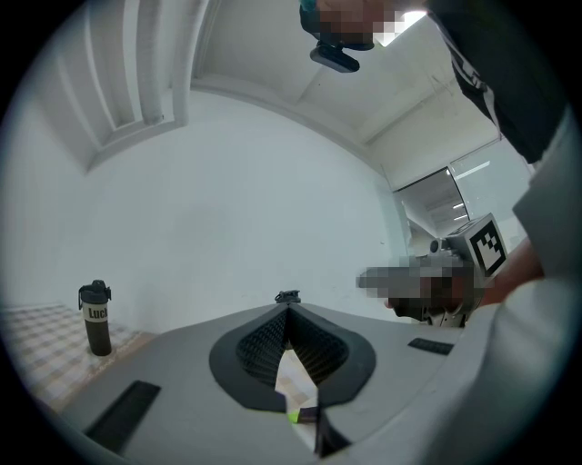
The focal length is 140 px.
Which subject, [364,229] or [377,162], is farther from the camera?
[377,162]

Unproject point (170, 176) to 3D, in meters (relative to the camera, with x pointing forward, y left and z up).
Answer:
(0.530, 0.616, 0.282)

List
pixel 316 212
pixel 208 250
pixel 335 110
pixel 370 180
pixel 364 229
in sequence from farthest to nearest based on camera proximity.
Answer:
1. pixel 335 110
2. pixel 370 180
3. pixel 364 229
4. pixel 316 212
5. pixel 208 250

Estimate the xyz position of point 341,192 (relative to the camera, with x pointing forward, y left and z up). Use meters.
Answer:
(1.151, -0.438, 0.348)

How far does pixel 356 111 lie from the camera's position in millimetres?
1790

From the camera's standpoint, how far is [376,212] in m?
1.41

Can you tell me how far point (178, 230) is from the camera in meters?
0.51

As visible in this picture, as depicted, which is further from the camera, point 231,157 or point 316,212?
point 316,212

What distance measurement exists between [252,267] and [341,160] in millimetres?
1390

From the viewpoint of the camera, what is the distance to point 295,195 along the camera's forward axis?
88.0 cm

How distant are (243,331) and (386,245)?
168.4 cm

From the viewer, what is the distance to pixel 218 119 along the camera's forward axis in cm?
74.5

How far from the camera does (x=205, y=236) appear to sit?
0.56m

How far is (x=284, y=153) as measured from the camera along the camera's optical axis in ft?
3.09

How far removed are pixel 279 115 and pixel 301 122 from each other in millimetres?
582

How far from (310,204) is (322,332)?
0.90m

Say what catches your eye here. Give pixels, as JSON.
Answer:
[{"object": "bottle", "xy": [95, 319]}]

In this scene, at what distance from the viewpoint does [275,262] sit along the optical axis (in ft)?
2.28
